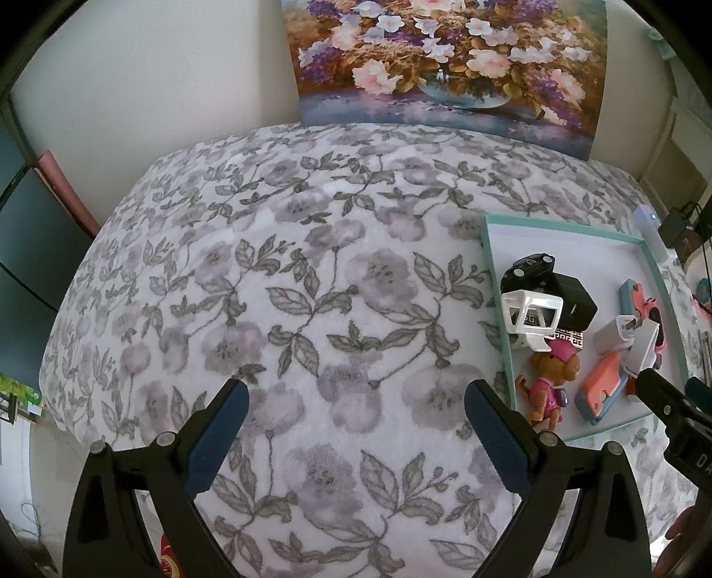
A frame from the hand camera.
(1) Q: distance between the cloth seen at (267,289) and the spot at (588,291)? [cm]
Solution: 36.2
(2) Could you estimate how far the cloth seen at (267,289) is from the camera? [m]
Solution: 0.280
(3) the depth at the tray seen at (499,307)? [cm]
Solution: 22.1
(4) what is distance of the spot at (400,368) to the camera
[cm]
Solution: 22.6
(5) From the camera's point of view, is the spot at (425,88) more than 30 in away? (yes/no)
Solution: No
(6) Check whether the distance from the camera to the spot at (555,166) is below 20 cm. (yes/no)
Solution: No
